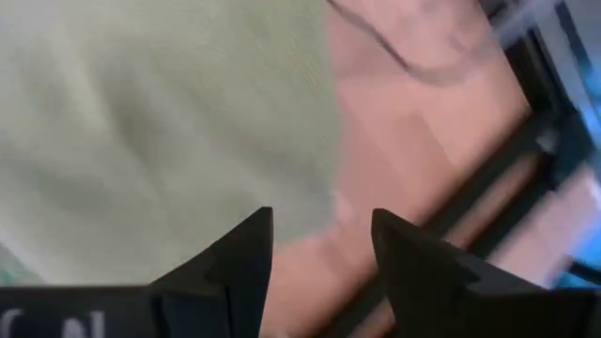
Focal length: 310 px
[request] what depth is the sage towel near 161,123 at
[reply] 194 mm
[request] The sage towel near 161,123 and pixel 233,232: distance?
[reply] 142 mm
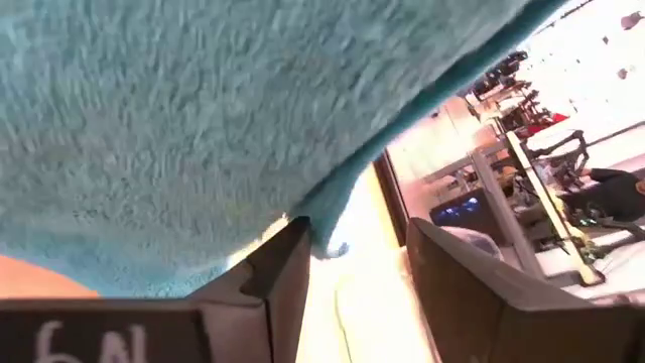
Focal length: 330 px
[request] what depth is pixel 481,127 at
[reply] 3630 mm
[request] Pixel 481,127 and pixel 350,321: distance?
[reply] 3830 mm
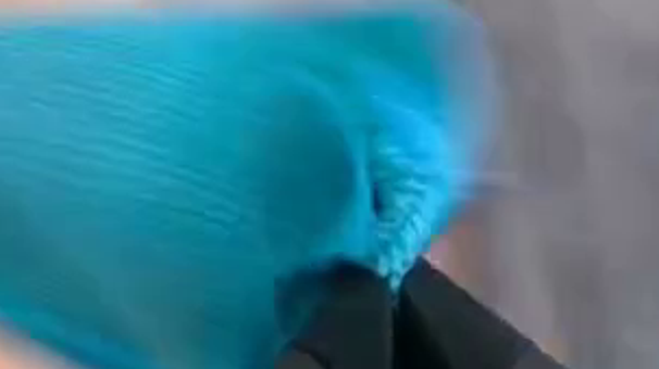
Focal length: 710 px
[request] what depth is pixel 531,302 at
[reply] 1831 mm
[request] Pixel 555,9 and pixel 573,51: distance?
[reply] 141 mm
